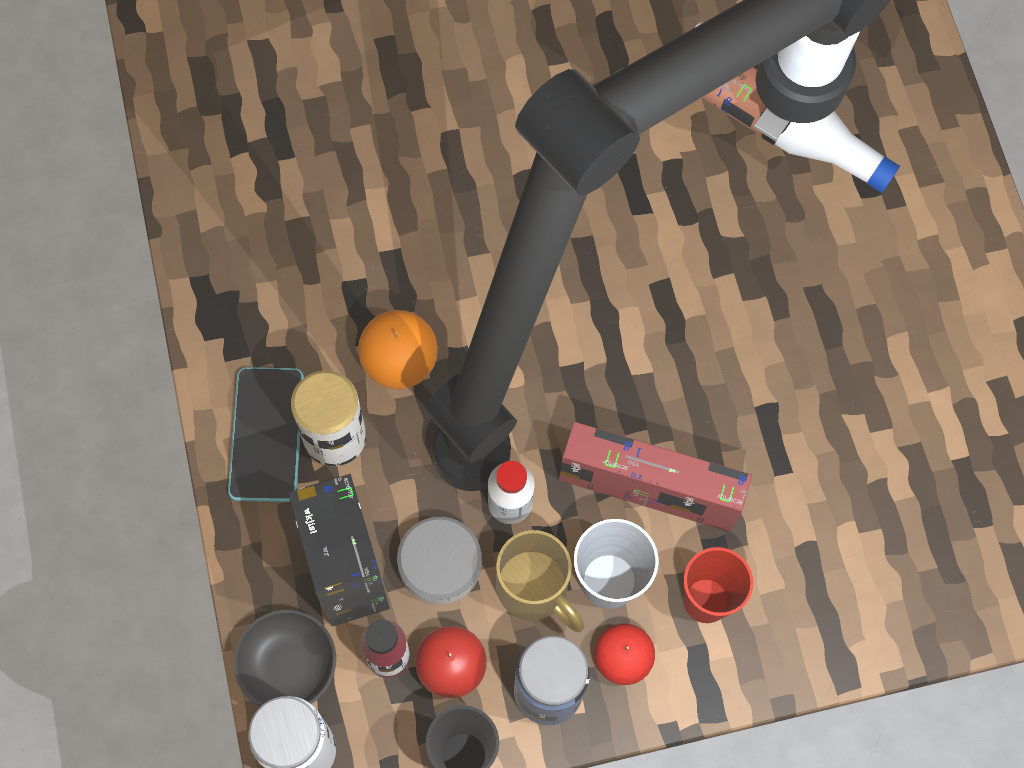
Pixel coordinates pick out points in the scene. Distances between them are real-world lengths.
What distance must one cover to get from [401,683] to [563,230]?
582 mm

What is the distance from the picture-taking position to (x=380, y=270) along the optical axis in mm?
1766

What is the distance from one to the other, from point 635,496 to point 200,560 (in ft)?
3.454

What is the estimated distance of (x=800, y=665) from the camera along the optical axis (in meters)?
1.633

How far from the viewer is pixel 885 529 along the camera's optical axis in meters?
1.681

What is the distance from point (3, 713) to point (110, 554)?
0.281m

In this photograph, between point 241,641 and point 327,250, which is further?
point 327,250

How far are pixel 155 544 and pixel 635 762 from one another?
0.807m

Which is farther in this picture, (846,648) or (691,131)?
(691,131)

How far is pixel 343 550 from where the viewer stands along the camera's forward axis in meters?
1.490

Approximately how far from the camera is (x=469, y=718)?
1.536 m

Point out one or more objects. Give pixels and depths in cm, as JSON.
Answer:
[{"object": "box", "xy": [338, 550], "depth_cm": 149.0}]

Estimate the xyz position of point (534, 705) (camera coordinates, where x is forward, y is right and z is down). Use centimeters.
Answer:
(150.1, 2.1, 29.8)

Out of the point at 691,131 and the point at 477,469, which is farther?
the point at 691,131

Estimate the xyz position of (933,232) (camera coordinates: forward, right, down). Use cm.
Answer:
(179.1, 46.6, -16.7)

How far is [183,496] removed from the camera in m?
2.538

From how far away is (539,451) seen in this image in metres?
1.702

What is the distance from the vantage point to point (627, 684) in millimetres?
1596
